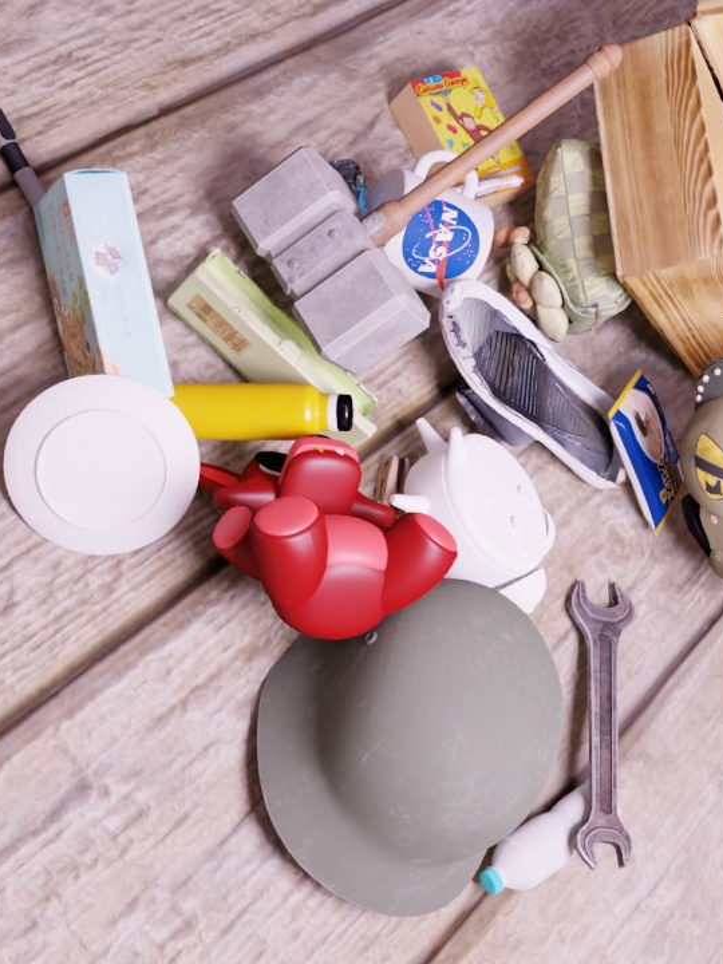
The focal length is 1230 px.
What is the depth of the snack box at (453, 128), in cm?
117.1
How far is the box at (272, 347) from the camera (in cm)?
98.5
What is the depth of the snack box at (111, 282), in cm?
90.3
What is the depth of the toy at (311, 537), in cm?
90.1
